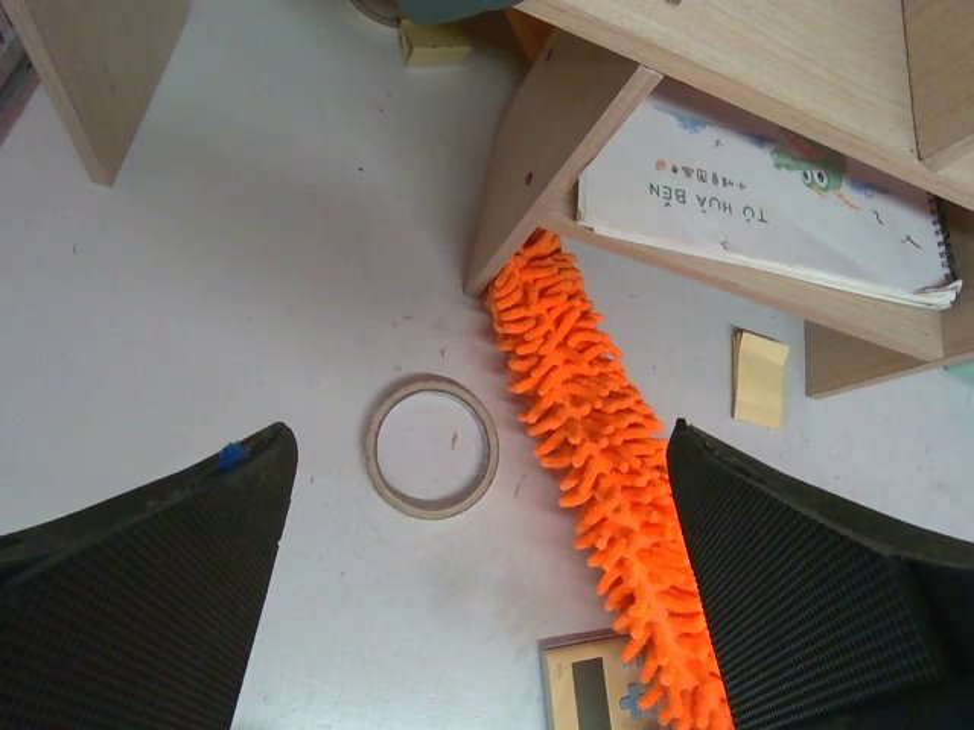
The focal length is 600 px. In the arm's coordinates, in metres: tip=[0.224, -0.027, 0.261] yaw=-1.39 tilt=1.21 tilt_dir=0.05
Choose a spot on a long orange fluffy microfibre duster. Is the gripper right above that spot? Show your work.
Long orange fluffy microfibre duster: pixel (589, 418)
Spot straight below the gripper: (351, 508)
Gap right in the image: about 0.140 m
Gap up in the image: about 0.055 m
Image right, in the arm's axes = (cos(yaw), sin(yaw)) = (cos(-1.39), sin(-1.39)) = (0.180, -0.984)
Image up, in the arm's axes = (-sin(yaw), cos(yaw)) = (0.984, 0.180)
Move = gap right * image right + gap up * image up = 0.140 * (0.180, -0.984) + 0.055 * (0.984, 0.180) = (0.079, -0.128) m
Goal = tip + move = (0.224, -0.027) + (0.079, -0.128) = (0.303, -0.155) m
Distance to move = sqrt(0.079^2 + (-0.128)^2) = 0.150 m
Lined up (within 0.02 m)? 0.150 >= 0.02, so no
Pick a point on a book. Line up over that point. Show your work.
Book: pixel (697, 175)
Spot straight below the gripper: (351, 508)
Gap right in the image: about 0.178 m
Gap up in the image: about 0.192 m
Image right, in the arm's axes = (cos(yaw), sin(yaw)) = (cos(-1.39), sin(-1.39)) = (0.180, -0.984)
Image up, in the arm's axes = (-sin(yaw), cos(yaw)) = (0.984, 0.180)
Move = gap right * image right + gap up * image up = 0.178 * (0.180, -0.984) + 0.192 * (0.984, 0.180) = (0.221, -0.141) m
Goal = tip + move = (0.224, -0.027) + (0.221, -0.141) = (0.445, -0.168) m
Distance to move = sqrt(0.221^2 + (-0.141)^2) = 0.262 m
Lined up before the move (within 0.02 m)? 0.262 >= 0.02, so no
